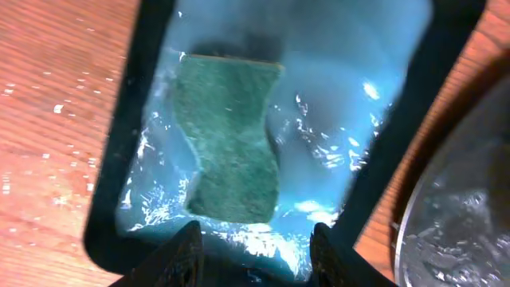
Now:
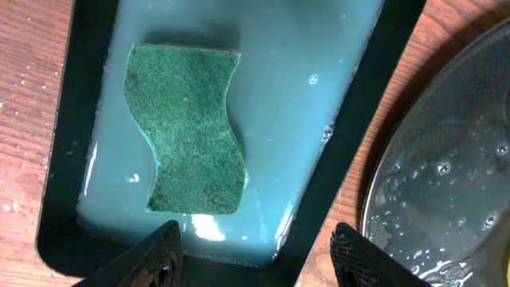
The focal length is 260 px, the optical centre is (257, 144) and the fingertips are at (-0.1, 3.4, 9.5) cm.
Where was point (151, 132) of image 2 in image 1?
[195, 139]
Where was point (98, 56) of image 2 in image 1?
[149, 64]
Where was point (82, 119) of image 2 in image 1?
[130, 123]
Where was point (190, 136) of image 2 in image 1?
[230, 144]
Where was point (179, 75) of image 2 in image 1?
[224, 86]
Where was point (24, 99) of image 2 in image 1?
[80, 102]
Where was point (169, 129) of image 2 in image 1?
[211, 137]
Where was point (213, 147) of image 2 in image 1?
[251, 157]
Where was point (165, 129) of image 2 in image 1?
[207, 137]
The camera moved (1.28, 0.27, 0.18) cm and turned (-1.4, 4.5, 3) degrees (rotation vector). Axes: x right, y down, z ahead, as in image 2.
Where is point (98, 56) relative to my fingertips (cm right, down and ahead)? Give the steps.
Match in image 1: (149, 64)
Lens distortion: small
Corrected for the turn = (149, 64) rotated by (1.4, -4.5, -3) degrees = (119, 60)
Parallax in x = 119 − 98 = 21 px
Pixels from centre = 119 − 257 = -138 px
Depth = (focal length × move right − pixels from centre × move ahead) / parallax = (260 × 1.28 − (-138) × 0.18) / 21 = (332.8 − (-24.84)) / 21 = 357.64 / 21 = 17.0 cm
Right of the camera = (x − centre x) × depth / focal length = (98 − 257) × 17.0 / 260 = -10.4 cm
Down from the camera = (y − centre y) × depth / focal length = (56 − 144) × 17.0 / 260 = -5.8 cm
Offset = (right, down, depth) − fingertips = (-10.4, -5.8, 17.0) − (-0.1, 3.4, 9.5) = (-10.3, -9.2, 7.5) cm
If I closed now, would that point be between the fingertips? no
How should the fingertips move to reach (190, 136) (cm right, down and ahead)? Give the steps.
Match in image 1: (230, 144)
Lens distortion: small
Corrected for the turn = (230, 144) rotated by (1.4, -4.5, -3) degrees = (209, 140)
Parallax in x = 209 − 190 = 19 px
Pixels from centre = 209 − 257 = -48 px
Depth = (focal length × move right − pixels from centre × move ahead) / parallax = (260 × 1.28 − (-48) × 0.18) / 19 = (332.8 − (-8.64)) / 19 = 341.44 / 19 = 18.0 cm
Right of the camera = (x − centre x) × depth / focal length = (190 − 257) × 18.0 / 260 = -4.6 cm
Down from the camera = (y − centre y) × depth / focal length = (136 − 144) × 18.0 / 260 = -0.6 cm
Offset = (right, down, depth) − fingertips = (-4.6, -0.6, 18.0) − (-0.1, 3.4, 9.5) = (-4.5, -4.0, 8.5) cm
If I closed now, would that point be between the fingertips? no
